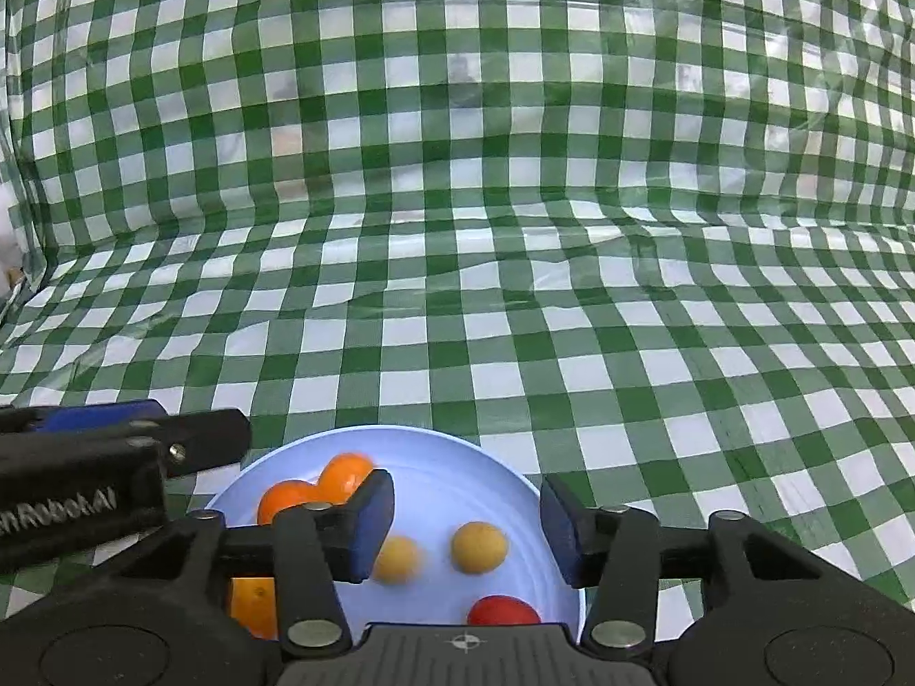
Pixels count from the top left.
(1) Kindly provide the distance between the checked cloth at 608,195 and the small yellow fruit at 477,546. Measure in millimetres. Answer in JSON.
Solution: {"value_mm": 436}
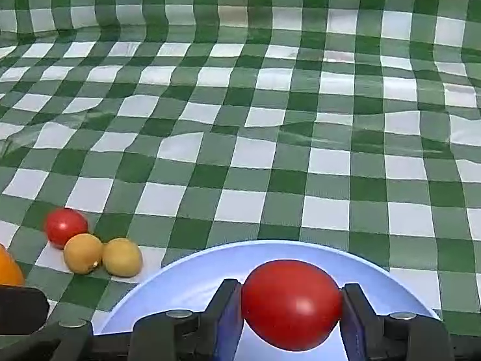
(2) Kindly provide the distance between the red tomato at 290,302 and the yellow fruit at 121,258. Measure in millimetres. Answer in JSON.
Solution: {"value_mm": 205}
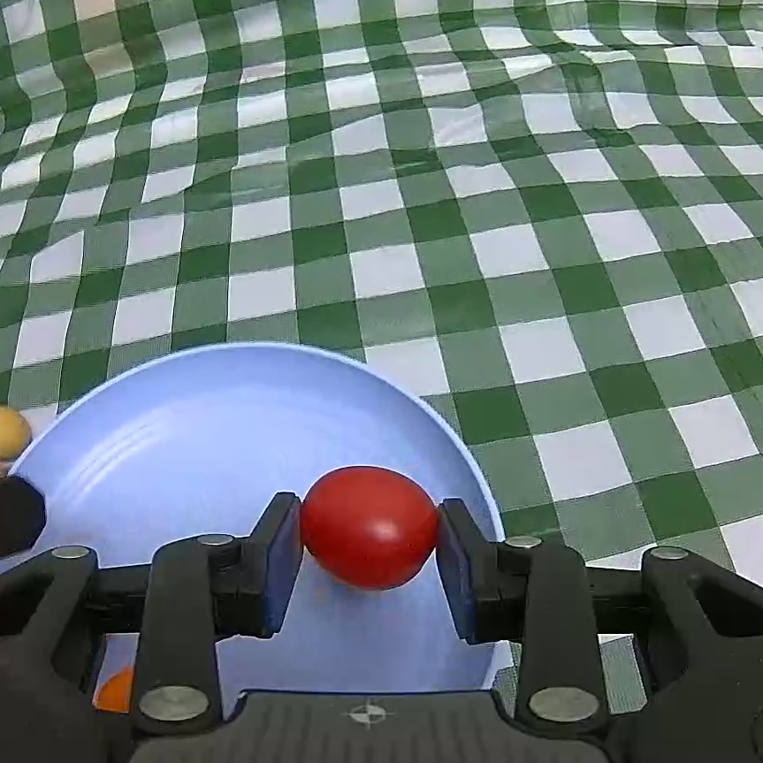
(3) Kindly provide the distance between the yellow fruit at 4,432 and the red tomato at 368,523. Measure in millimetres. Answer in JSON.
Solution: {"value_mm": 224}
